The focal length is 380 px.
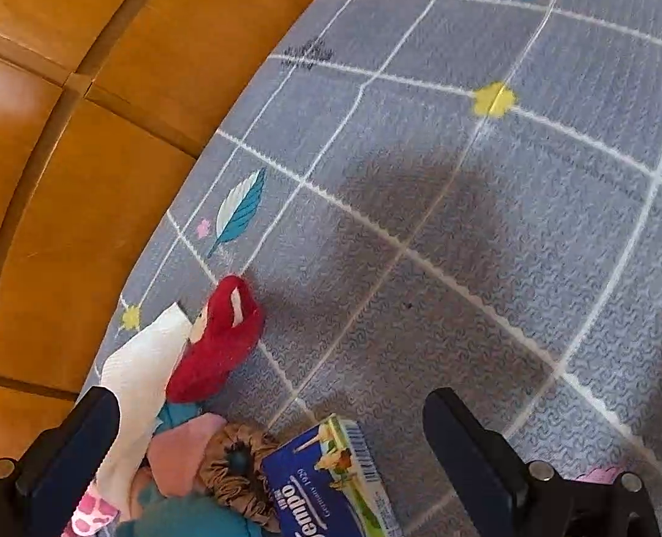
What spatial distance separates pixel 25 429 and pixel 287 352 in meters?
0.49

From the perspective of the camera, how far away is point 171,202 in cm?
41.2

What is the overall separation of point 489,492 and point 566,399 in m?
0.09

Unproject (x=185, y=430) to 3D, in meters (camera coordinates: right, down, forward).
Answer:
(-0.094, 0.110, 0.221)

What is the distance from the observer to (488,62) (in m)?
0.20

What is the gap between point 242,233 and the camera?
0.961 ft

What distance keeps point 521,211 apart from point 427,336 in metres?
0.08

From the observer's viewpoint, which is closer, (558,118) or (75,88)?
(558,118)

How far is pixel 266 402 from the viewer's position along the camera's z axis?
22.4cm

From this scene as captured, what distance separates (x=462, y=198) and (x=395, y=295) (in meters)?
0.06

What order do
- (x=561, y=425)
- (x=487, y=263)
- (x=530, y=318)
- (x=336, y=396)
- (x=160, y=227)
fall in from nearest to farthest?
1. (x=561, y=425)
2. (x=530, y=318)
3. (x=487, y=263)
4. (x=336, y=396)
5. (x=160, y=227)

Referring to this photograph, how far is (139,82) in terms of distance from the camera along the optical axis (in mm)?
325

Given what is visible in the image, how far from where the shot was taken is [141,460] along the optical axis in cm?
22.0

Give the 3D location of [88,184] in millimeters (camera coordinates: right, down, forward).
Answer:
(-258, -94, 338)

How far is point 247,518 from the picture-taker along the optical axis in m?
0.17

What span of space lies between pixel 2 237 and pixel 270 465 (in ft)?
1.21

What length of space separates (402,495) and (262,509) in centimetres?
7.5

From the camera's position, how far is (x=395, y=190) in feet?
0.73

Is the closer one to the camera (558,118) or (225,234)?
(558,118)

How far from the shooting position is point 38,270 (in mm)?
334

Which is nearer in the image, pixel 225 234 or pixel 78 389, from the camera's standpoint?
pixel 225 234

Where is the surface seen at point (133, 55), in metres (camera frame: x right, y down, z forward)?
(-0.196, -0.227, 0.307)

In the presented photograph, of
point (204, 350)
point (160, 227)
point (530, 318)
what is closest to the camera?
point (530, 318)
